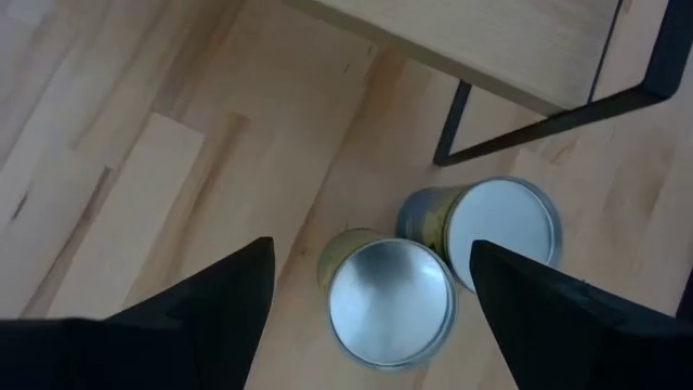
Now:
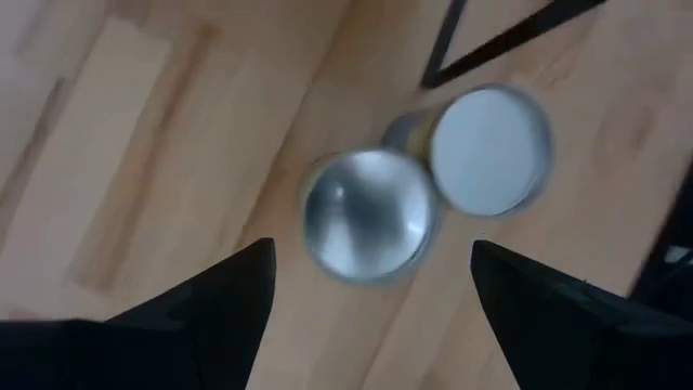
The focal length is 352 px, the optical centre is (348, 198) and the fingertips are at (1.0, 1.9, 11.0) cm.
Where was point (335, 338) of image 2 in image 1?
out of view
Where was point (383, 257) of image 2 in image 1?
[404, 341]
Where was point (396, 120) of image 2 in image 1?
[413, 195]
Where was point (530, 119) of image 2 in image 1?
[538, 209]
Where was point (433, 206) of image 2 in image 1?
[451, 293]
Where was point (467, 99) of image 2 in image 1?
[479, 188]
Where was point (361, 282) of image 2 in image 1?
[382, 366]
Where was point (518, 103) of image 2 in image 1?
[526, 193]
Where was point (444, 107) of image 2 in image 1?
[457, 198]
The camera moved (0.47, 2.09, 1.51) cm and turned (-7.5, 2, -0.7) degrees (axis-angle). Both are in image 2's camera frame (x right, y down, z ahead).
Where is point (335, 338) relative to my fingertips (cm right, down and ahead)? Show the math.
In image 1: out of view, so can't triangulate
Depth ≈ 27.2 cm
Right of the camera = (x - centre x) · depth / focal length = (335 - 348) · 27.2 / 352 = -1.0 cm
Down from the camera = (y - centre y) · depth / focal length = (338 - 198) · 27.2 / 352 = 10.8 cm
Offset = (right, down, depth) - fingertips = (-1.0, 10.8, 27.2) - (1.0, 1.9, 11.0) = (-2.0, 8.9, 16.2) cm
Between the fingers? no
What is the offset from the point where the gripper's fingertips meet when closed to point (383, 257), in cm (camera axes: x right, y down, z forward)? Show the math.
In image 1: (404, 341)
Lens distortion: small
Without the rotation = (404, 341) rotated by (7.5, -2, 0.7) degrees = (388, 290)
Parallax in y = 290 - 257 = 33 px
Pixels from centre = 290 - 198 = 92 px
Depth = (focal length · move down - pixels from centre · move ahead) / parallax = (352 · 2.09 - 92 · 1.51) / 33 = (735.68 - 138.92) / 33 = 596.76 / 33 = 18.1 cm
Right of the camera = (x - centre x) · depth / focal length = (383 - 348) · 18.1 / 352 = 1.8 cm
Down from the camera = (y - centre y) · depth / focal length = (257 - 198) · 18.1 / 352 = 3.0 cm
Offset = (right, down, depth) - fingertips = (1.8, 3.0, 18.1) - (1.0, 1.9, 11.0) = (0.8, 1.1, 7.1) cm
Between the fingers? no
